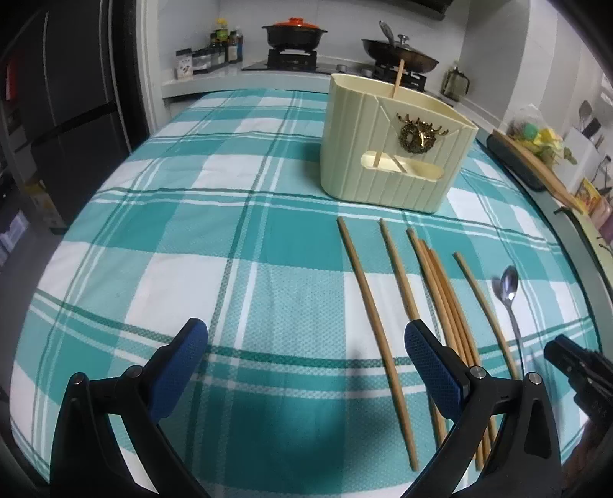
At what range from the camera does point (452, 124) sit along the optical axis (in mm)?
169

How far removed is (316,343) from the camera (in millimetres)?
155

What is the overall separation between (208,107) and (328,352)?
0.581m

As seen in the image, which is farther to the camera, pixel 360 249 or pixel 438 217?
pixel 438 217

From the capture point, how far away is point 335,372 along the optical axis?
0.143m

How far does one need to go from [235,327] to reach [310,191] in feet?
0.557

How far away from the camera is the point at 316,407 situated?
127mm

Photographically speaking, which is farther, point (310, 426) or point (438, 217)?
point (438, 217)

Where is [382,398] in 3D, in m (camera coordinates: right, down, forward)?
(0.053, 0.098, 0.132)

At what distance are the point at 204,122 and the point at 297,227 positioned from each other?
1.160 ft

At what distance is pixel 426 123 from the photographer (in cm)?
17.3

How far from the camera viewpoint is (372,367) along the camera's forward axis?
0.480 feet

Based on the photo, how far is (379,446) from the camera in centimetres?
10.9

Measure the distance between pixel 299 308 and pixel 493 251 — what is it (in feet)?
0.849

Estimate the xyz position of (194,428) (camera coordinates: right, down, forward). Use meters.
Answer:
(-0.070, 0.111, 0.108)

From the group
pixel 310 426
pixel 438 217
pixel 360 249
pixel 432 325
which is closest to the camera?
pixel 310 426

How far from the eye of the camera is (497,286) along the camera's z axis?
0.656ft

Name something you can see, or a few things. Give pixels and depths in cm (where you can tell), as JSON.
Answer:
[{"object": "teal-and-white checked cloth", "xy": [215, 214], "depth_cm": 22.7}, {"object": "orange lid", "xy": [296, 23]}, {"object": "tall dark fridge", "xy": [72, 100]}, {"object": "chopsticks", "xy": [440, 306], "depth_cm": 17.5}]
